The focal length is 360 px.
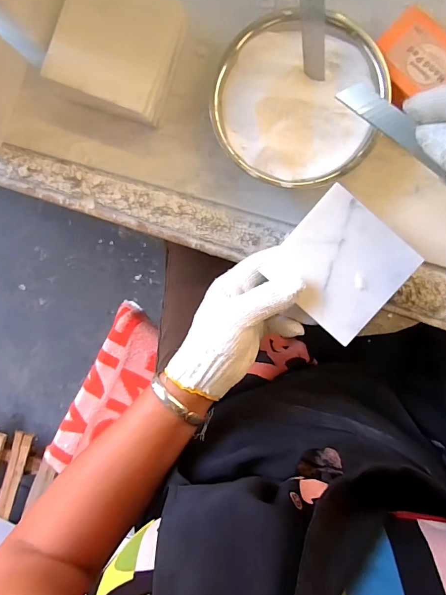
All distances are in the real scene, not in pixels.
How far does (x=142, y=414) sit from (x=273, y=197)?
0.779 feet

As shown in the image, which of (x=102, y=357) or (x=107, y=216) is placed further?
(x=102, y=357)

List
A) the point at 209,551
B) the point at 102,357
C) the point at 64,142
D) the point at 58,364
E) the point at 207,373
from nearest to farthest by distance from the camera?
the point at 209,551, the point at 207,373, the point at 64,142, the point at 102,357, the point at 58,364

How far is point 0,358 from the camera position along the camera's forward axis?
1323 millimetres

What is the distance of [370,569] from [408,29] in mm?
397

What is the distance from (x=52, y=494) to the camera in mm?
306

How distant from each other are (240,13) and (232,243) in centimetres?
22.2

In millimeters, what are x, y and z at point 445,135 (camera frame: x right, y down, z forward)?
(142, -104, 229)

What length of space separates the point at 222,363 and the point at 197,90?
265mm

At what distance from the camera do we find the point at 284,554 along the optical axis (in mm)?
179

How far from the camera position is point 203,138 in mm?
354

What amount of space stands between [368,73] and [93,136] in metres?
0.264

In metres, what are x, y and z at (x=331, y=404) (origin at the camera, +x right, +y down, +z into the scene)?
(0.119, 0.118, 0.401)

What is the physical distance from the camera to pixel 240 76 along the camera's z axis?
0.318 meters

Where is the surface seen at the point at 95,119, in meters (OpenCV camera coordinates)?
(-0.127, -0.178, 0.358)

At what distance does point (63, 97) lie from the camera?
35.4cm

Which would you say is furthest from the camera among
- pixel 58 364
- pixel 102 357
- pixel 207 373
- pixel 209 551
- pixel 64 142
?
pixel 58 364

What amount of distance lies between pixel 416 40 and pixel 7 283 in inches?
54.21

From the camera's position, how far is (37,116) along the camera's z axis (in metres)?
0.367

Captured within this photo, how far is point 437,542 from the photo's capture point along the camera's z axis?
19.8 cm

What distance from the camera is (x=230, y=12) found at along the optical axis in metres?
0.346

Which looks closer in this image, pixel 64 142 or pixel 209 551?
pixel 209 551

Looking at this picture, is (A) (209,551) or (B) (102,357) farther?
(B) (102,357)
